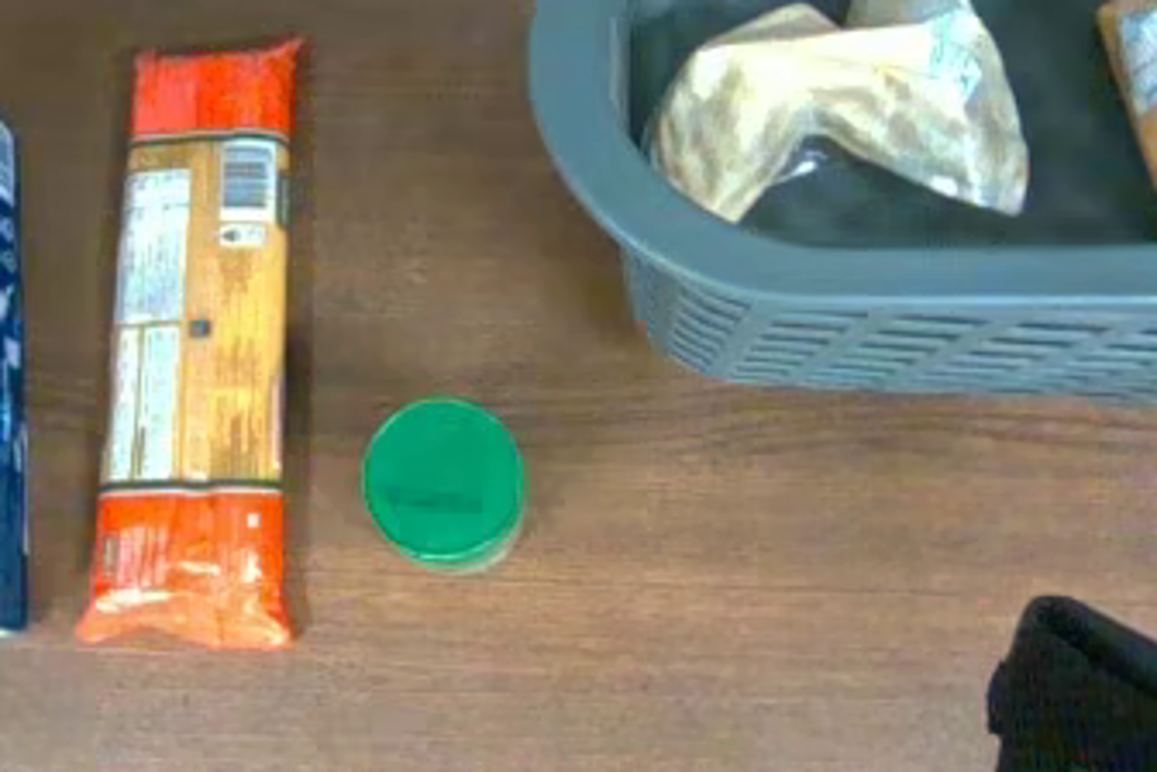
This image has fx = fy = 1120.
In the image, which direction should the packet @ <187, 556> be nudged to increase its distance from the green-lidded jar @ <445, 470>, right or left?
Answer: left
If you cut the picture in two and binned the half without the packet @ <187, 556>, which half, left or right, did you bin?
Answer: right
